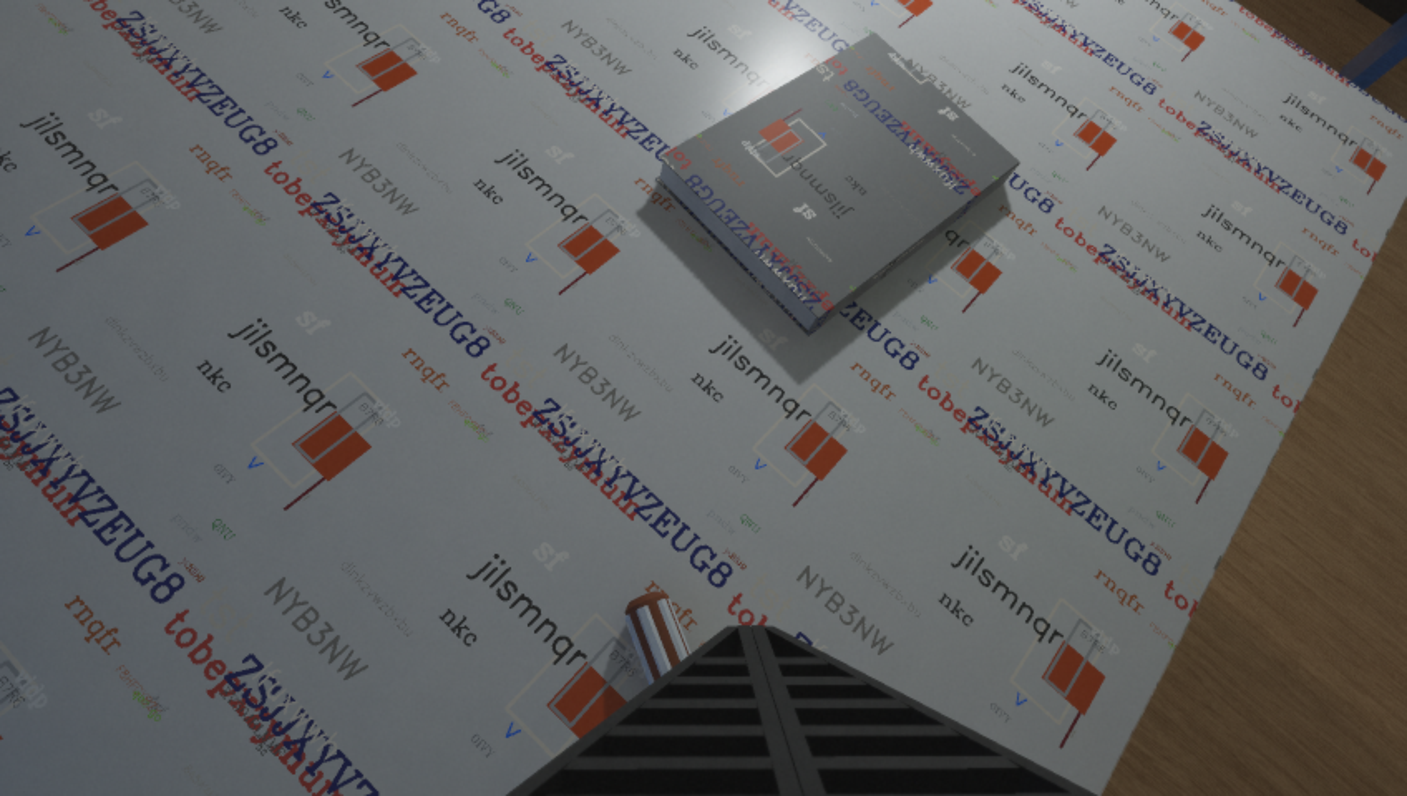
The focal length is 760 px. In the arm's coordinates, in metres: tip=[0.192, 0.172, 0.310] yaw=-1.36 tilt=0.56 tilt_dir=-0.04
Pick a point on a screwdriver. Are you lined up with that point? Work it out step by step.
Screwdriver: pixel (656, 634)
Where the gripper would land: (622, 704)
Error right in the image ≈ 0.011 m
Error up in the image ≈ 0.027 m
Image right, in the arm's axes = (cos(yaw), sin(yaw)) = (cos(-1.36), sin(-1.36)) = (0.209, -0.978)
Image up, in the arm's axes = (-sin(yaw), cos(yaw)) = (0.978, 0.209)
Move = error right × image right + error up × image up = 0.011 × (0.209, -0.978) + 0.027 × (0.978, 0.209) = (0.029, -0.005) m
Goal = tip + move = (0.192, 0.172) + (0.029, -0.005) = (0.221, 0.167) m
Distance to move = √(0.029² + (-0.005)²) = 0.029 m
Lined up (within 0.02 m)? 0.029 ≥ 0.02, so no
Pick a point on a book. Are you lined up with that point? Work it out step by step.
Book: pixel (835, 178)
Where the gripper would land: (622, 704)
Error right in the image ≈ 0.111 m
Error up in the image ≈ 0.286 m
Image right, in the arm's axes = (cos(yaw), sin(yaw)) = (cos(-1.36), sin(-1.36)) = (0.209, -0.978)
Image up, in the arm's axes = (-sin(yaw), cos(yaw)) = (0.978, 0.209)
Move = error right × image right + error up × image up = 0.111 × (0.209, -0.978) + 0.286 × (0.978, 0.209) = (0.303, -0.049) m
Goal = tip + move = (0.192, 0.172) + (0.303, -0.049) = (0.495, 0.123) m
Distance to move = √(0.303² + (-0.049)²) = 0.307 m
Lined up (within 0.02 m)? 0.307 ≥ 0.02, so no
